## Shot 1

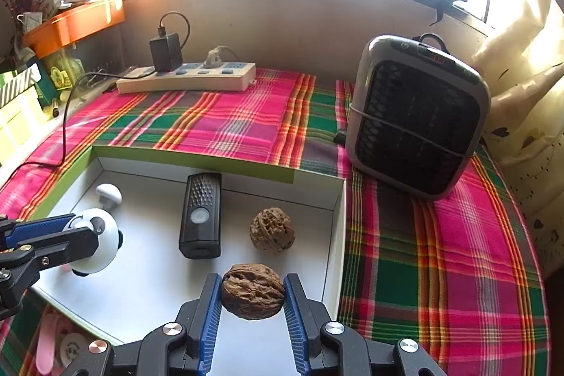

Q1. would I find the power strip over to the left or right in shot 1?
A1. Left

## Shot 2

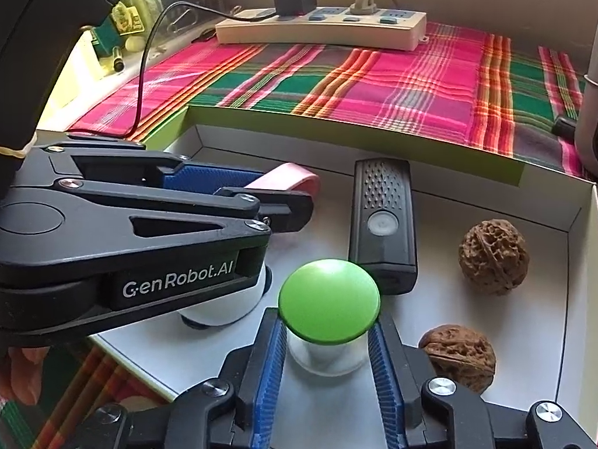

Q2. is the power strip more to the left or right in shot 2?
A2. Right

